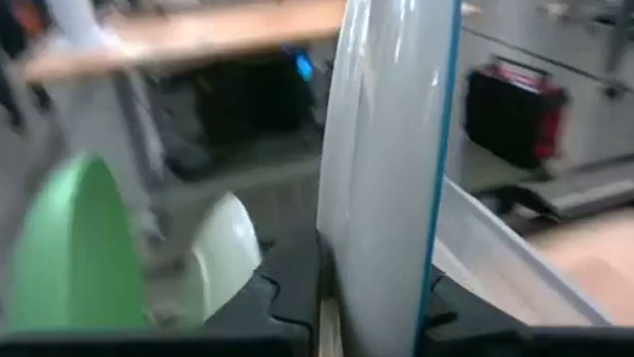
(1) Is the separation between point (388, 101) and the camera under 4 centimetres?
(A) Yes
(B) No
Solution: (B)
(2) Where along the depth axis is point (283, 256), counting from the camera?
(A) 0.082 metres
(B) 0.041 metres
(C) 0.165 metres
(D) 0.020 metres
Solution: (A)
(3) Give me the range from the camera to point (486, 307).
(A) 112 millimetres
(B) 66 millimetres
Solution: (B)
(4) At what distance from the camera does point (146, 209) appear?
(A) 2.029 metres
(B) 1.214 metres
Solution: (A)
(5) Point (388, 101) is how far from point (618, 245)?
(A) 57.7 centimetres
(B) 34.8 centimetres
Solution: (A)
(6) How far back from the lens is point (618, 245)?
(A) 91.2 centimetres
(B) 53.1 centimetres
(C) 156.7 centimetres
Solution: (B)
